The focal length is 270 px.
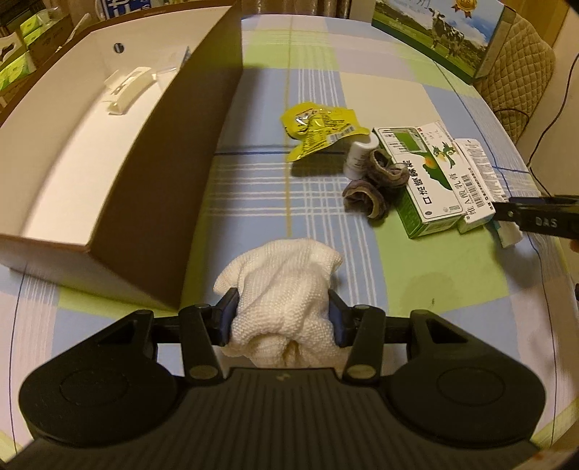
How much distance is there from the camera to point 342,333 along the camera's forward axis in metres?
0.097

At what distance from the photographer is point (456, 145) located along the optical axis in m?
0.239

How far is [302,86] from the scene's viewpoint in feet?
1.069

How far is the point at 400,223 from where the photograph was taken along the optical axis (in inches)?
9.15

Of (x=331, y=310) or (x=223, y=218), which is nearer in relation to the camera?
(x=331, y=310)

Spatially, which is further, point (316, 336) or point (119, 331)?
point (316, 336)

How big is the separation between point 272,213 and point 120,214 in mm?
143

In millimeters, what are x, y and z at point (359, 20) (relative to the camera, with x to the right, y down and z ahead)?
(358, -987, 954)

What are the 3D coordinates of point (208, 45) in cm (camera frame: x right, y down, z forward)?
(-6.2, -15.2, 18.0)

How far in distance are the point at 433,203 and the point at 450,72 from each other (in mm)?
406

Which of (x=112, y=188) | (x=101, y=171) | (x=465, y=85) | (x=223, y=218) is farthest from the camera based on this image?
(x=465, y=85)

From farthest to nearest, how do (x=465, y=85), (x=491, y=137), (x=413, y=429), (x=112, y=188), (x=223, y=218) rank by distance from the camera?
(x=465, y=85) > (x=491, y=137) > (x=223, y=218) > (x=112, y=188) > (x=413, y=429)

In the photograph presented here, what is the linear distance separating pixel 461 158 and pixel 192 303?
11.42 inches

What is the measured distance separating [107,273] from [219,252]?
0.370 feet

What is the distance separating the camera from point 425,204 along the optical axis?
0.208m

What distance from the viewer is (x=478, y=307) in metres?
0.192

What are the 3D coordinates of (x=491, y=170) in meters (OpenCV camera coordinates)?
(0.245, -0.070, 0.243)

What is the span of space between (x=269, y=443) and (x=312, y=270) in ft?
0.330

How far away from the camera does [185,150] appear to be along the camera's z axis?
17.8 cm

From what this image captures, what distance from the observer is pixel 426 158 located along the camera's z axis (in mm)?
233

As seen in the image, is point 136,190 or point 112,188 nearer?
point 112,188

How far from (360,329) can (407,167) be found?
19.3 centimetres

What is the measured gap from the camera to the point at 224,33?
8.35 inches
